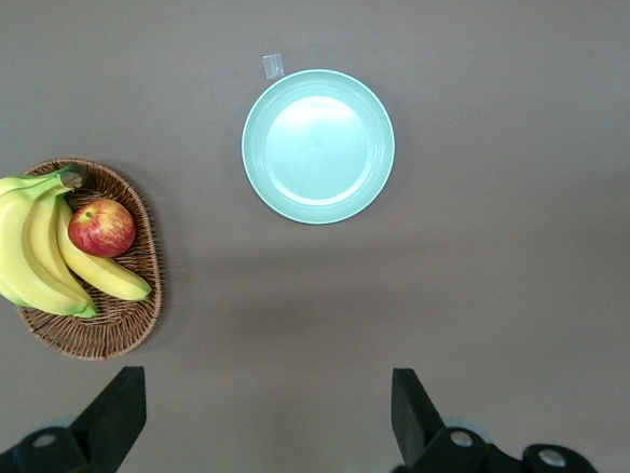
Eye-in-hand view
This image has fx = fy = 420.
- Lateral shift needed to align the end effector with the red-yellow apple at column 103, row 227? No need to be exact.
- Left 23 cm
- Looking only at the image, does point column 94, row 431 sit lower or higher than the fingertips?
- Lower
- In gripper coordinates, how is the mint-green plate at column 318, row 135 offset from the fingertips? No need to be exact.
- Right 4 cm / up 14 cm / forward 41 cm
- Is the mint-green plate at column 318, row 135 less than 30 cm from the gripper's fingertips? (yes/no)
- No
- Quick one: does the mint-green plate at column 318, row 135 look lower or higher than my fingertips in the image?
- Higher
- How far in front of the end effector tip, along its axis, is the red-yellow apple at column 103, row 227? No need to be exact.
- Roughly 36 cm
